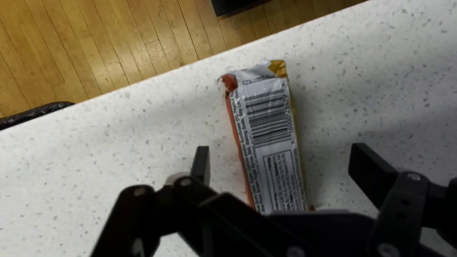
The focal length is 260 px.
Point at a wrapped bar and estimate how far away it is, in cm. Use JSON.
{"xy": [268, 143], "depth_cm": 15.7}
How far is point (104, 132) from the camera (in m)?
0.181
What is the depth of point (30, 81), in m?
1.004
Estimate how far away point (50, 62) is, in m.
0.989
